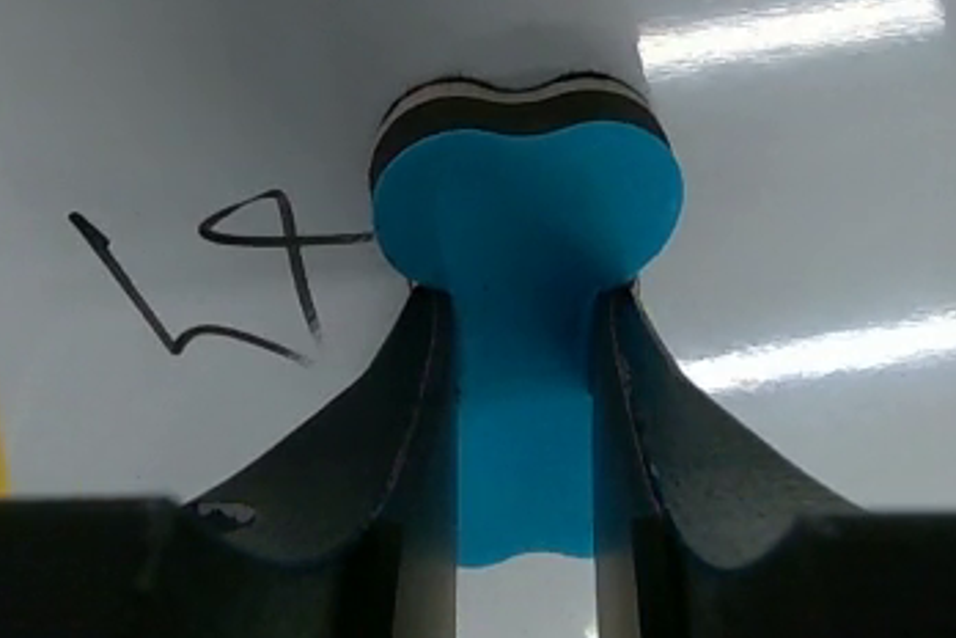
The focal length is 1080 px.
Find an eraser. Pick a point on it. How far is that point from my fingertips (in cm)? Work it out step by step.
Where the fingertips would meet: pixel (533, 309), depth ≈ 14.9 cm
Eraser: pixel (526, 210), depth ≈ 13.2 cm
Ahead = object depth - fingertip depth = 13.2 - 14.9 = -1.7 cm
Right of the fingertips ≈ -0.1 cm
Down from the fingertips ≈ -1.4 cm
Straight-line distance = √(ahead² + right² + down²) = √((-1.7)² + (-0.1)² + (-1.4)²) = 2.2 cm
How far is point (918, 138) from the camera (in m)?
0.154
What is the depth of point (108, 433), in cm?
17.5
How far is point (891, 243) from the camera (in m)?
0.163
